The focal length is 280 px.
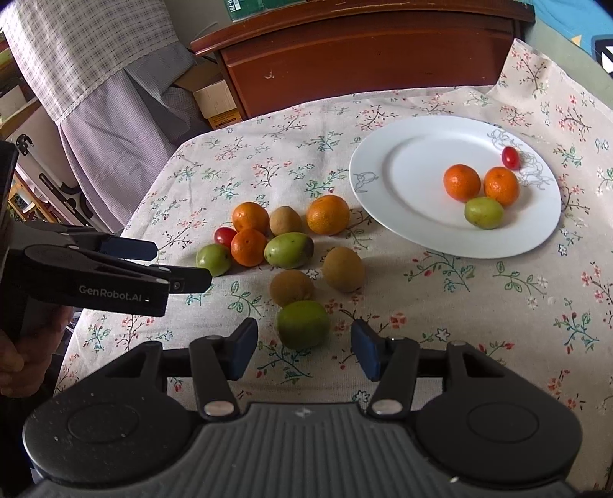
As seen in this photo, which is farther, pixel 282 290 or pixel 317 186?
pixel 317 186

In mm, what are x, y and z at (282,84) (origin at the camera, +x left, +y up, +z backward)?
(30, 257, -369)

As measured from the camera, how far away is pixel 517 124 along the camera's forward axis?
258 mm

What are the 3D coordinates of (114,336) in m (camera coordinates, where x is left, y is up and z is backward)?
(0.180, -0.076, -0.224)

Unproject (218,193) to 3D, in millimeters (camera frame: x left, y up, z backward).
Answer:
(99, 76, -322)

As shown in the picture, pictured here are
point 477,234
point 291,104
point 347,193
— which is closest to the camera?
point 477,234

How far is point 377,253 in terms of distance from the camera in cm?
20.7

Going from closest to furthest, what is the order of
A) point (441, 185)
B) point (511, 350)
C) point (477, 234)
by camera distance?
point (511, 350) → point (477, 234) → point (441, 185)

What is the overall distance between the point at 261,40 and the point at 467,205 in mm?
344

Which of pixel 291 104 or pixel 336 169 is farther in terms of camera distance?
pixel 291 104

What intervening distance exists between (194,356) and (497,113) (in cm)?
41.4

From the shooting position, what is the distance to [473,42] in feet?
0.830

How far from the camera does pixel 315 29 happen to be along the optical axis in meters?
0.290

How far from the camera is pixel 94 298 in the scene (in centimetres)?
11.5

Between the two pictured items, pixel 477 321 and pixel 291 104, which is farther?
pixel 291 104

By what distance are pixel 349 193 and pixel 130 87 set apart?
1.694 feet

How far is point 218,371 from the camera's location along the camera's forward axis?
0.240ft

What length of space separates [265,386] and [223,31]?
1.379 ft

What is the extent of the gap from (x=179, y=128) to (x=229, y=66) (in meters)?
0.257

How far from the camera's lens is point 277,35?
0.302 metres

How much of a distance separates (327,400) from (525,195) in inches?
9.12

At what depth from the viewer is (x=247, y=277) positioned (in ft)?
0.745

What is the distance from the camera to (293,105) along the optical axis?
0.396 m
